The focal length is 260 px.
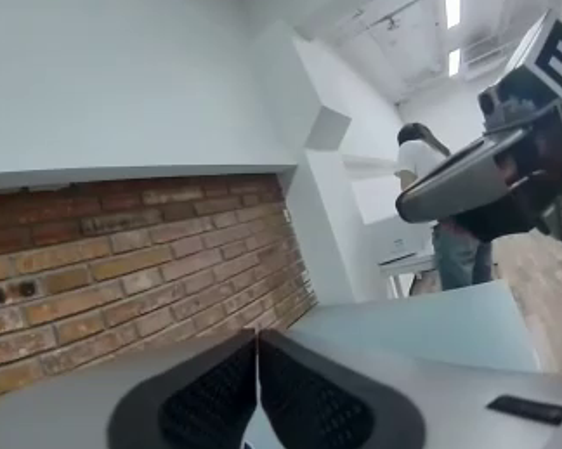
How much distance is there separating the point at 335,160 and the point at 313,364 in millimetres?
1424

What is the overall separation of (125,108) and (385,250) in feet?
4.74

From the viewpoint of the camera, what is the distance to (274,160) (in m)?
1.07

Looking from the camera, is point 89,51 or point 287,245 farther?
point 287,245

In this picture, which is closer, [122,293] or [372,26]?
[122,293]

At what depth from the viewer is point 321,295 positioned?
1.20m

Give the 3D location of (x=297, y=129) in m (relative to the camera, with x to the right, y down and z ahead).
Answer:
(0.083, -0.435, 1.159)

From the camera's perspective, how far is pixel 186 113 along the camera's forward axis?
2.440ft

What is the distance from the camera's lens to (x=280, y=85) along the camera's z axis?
3.820ft

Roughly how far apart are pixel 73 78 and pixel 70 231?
389 millimetres

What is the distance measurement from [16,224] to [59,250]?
0.12 metres

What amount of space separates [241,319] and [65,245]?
0.61 m

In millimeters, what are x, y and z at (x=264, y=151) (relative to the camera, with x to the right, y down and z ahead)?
(-62, -294, 1028)

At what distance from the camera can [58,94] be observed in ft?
1.40

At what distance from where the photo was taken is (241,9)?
129.5 centimetres

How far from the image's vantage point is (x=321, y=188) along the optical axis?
3.889 feet

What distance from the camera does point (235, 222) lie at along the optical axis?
0.98 meters

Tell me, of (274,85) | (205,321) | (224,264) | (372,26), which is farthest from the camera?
(372,26)

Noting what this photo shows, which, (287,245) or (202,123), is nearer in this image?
(202,123)

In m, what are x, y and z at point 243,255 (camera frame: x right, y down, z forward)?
(-0.138, 0.119, 0.977)

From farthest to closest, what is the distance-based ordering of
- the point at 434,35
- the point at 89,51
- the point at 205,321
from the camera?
1. the point at 434,35
2. the point at 205,321
3. the point at 89,51

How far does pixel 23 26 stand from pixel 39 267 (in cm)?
62.0

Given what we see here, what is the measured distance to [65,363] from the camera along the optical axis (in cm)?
43.3
